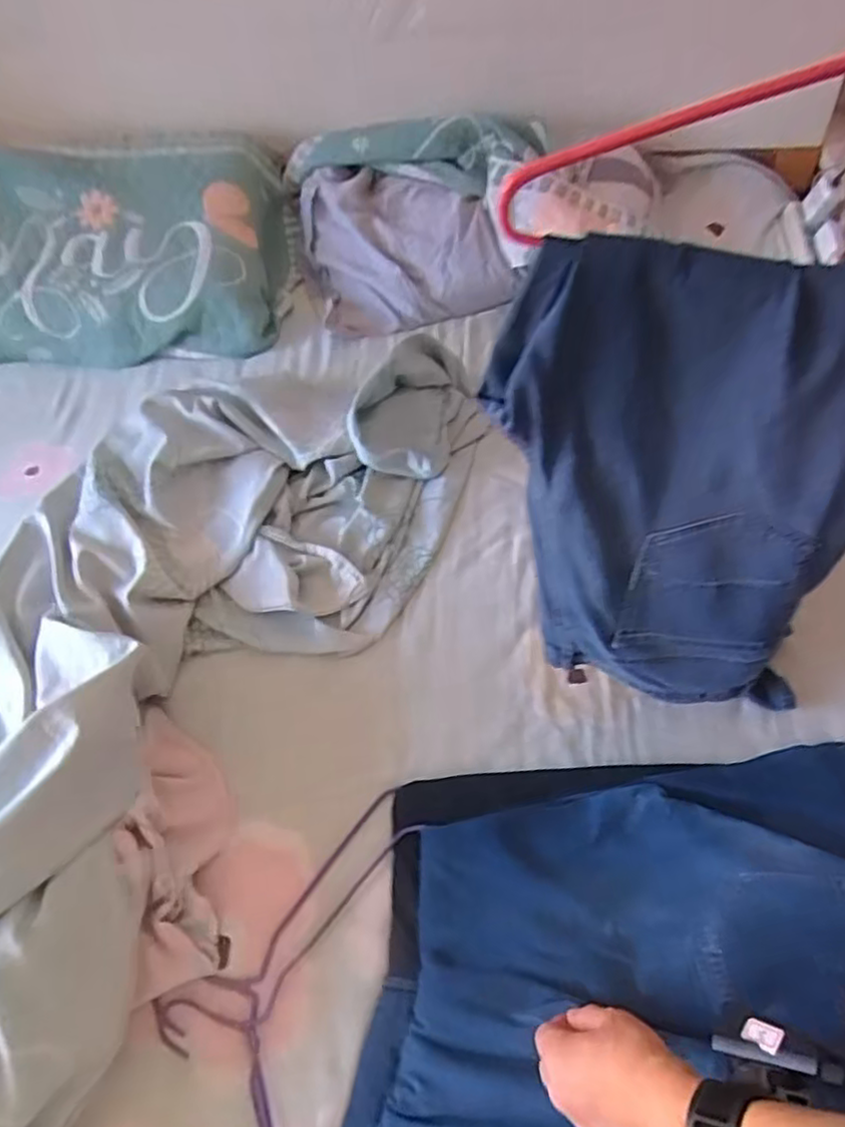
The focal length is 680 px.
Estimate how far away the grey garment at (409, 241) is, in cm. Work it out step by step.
Opposite edges: (314, 273), (521, 275)
True size ≈ 31.8 cm
Size in the image = √((521 − 314)² + (275 − 273)²) = 207 px
Distance from the camera = focal length × true size / size in the image = 680 × 31.8 / 207 = 104.5 cm
